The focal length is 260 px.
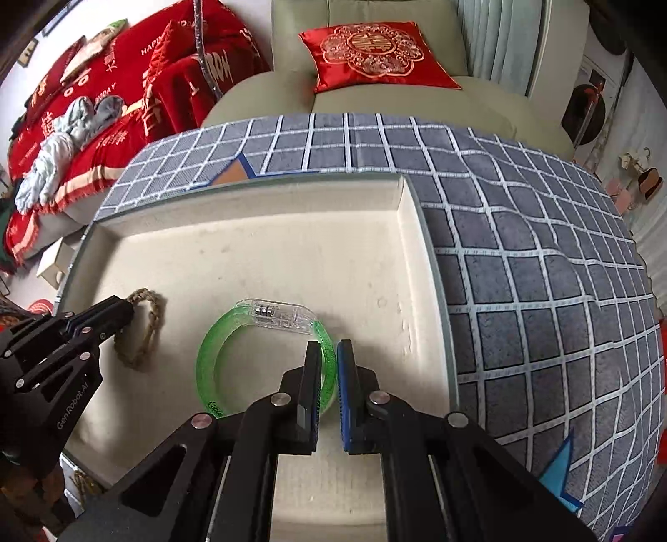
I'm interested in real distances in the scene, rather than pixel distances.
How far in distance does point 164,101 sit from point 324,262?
753 mm

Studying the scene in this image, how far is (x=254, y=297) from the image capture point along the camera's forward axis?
15.4 cm

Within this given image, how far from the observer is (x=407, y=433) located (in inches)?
2.28

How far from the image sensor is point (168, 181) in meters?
0.23

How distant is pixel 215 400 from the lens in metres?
0.12

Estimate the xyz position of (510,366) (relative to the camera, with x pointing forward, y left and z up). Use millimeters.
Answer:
(123, -113, -50)

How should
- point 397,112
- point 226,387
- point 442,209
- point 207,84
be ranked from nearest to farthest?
point 226,387 → point 442,209 → point 397,112 → point 207,84

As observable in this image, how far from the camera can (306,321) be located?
0.448ft

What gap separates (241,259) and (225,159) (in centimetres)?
14.5

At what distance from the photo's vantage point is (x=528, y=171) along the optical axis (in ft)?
0.67

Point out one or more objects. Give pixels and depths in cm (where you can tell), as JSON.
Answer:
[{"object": "translucent green bangle", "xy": [212, 355]}, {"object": "grey checked cloth", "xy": [520, 271], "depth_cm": 15.0}, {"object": "rope bracelet", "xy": [148, 329]}]

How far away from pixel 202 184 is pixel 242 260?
116 mm

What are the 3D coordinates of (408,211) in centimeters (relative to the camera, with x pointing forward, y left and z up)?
(15.1, -5.1, 4.6)

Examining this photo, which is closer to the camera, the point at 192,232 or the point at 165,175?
the point at 192,232

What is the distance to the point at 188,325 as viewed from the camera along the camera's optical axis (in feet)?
0.48

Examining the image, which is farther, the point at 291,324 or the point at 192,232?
the point at 192,232

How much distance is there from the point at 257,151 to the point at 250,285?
164mm

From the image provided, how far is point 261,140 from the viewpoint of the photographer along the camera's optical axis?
0.820 feet
